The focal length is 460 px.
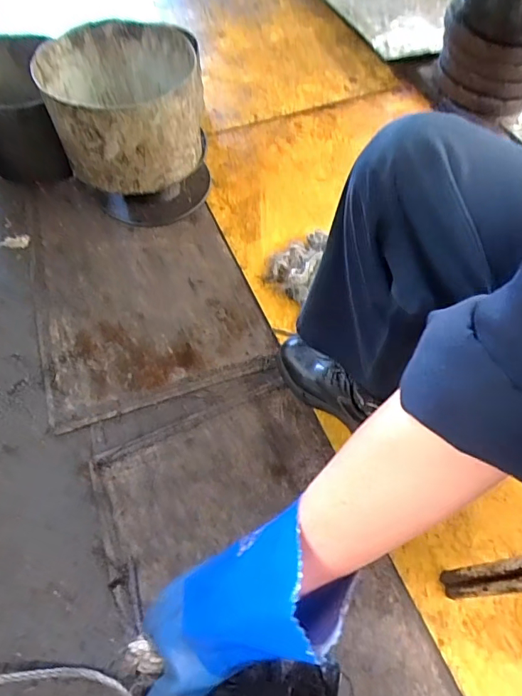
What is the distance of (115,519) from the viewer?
2.287 ft

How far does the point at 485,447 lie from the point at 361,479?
73mm

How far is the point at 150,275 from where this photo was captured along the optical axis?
940 millimetres

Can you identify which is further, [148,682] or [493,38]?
[493,38]

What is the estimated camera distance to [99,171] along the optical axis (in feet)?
2.827

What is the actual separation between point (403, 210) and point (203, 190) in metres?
0.753

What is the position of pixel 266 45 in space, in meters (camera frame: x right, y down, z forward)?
(0.016, -0.933, 1.434)

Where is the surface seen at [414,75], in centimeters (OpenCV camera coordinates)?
(40.3, -71.5, 121.9)

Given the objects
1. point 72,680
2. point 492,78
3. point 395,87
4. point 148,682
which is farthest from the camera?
point 395,87

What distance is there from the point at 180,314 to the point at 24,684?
1.948 feet

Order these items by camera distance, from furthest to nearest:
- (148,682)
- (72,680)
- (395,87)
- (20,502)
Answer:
1. (395,87)
2. (20,502)
3. (72,680)
4. (148,682)

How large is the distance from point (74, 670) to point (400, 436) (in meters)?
0.594

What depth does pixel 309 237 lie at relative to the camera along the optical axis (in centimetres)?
94.5

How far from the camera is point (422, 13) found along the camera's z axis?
125.4 centimetres

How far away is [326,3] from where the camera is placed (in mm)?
1552

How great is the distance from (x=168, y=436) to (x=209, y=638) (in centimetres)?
47.6

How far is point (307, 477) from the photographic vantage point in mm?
731

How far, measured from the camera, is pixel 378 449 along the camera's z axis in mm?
276

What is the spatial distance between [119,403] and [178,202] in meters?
0.492

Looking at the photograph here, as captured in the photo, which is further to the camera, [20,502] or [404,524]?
[20,502]

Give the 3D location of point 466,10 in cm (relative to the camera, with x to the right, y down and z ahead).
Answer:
(46.8, -77.0, 105.9)

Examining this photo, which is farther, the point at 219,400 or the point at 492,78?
the point at 492,78

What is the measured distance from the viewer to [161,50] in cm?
94.0
